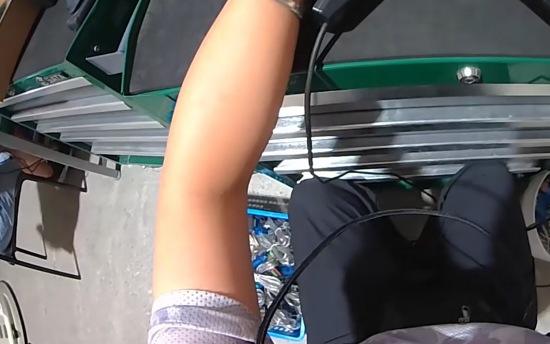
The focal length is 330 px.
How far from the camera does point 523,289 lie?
377 mm

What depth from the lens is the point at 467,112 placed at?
348 mm

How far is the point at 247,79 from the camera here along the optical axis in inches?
8.67

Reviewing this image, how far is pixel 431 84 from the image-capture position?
27.5cm

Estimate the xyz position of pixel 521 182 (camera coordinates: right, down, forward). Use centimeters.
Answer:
(70.4, 3.4, 76.7)

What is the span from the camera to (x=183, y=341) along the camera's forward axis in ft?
0.602

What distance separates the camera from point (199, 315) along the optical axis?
0.629 ft

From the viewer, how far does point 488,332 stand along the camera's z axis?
0.249 m

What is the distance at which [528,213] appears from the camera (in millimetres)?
620

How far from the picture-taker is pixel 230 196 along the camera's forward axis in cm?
24.5
